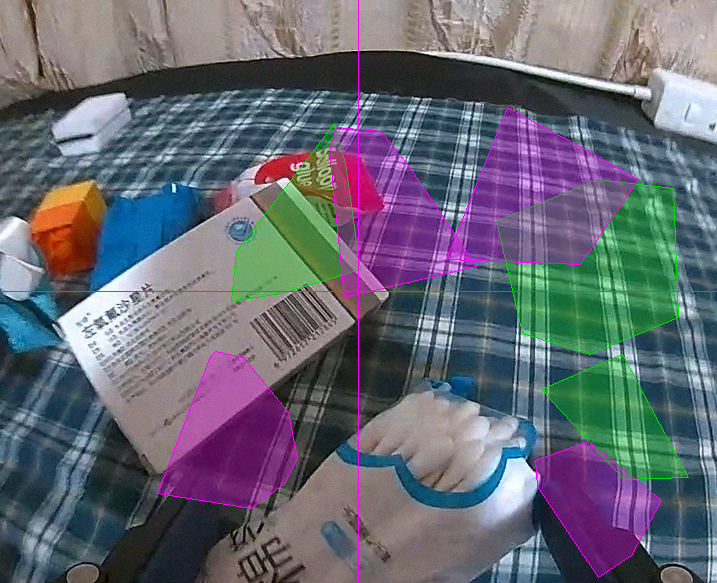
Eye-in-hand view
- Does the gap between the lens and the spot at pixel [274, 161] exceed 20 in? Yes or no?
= No
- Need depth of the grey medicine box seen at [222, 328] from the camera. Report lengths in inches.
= 5.9
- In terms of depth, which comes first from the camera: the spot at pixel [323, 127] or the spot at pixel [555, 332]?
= spot at pixel [555, 332]
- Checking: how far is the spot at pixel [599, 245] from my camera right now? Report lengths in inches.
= 8.4
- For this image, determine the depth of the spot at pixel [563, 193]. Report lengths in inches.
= 9.6
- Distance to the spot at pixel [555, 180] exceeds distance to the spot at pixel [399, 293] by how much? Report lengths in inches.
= 2.3
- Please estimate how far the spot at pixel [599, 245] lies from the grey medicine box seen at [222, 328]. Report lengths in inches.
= 6.9
